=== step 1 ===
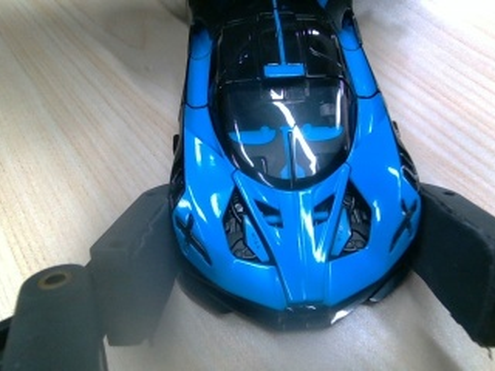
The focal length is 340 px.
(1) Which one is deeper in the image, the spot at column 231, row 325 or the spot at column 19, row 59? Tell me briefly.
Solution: I'd go with the spot at column 19, row 59.
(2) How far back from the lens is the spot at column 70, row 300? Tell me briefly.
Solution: Its depth is about 57 millimeters.
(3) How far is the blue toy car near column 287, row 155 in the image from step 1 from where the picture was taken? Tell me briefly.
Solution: Depth: 93 millimeters.
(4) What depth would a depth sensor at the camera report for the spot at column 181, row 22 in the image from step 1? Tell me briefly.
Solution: I'd estimate 166 millimeters.
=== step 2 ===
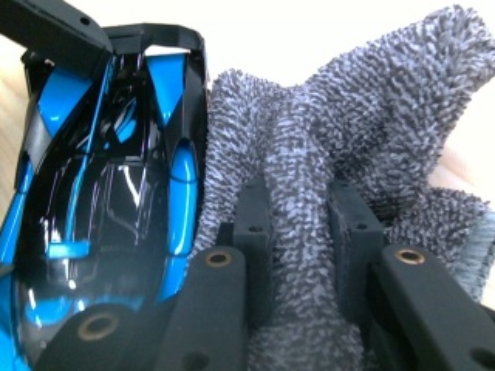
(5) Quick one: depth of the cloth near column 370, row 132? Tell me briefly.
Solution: I'd estimate 84 millimeters.
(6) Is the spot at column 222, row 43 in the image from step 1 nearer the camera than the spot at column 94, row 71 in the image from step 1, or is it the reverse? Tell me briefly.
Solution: the spot at column 222, row 43 in the image from step 1
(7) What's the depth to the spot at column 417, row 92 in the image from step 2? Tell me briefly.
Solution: 77 millimeters, roughly.
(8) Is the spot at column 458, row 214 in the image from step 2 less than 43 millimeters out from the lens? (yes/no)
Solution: no
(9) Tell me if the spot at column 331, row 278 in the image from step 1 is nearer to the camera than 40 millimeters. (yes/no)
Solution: no
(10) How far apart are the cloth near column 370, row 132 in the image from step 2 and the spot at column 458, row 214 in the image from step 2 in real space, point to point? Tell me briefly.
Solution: Around 31 millimeters.
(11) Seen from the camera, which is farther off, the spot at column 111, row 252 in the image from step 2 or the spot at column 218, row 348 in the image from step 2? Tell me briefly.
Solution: the spot at column 111, row 252 in the image from step 2
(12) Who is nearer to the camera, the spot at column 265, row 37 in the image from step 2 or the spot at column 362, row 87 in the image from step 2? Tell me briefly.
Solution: Closer: the spot at column 362, row 87 in the image from step 2
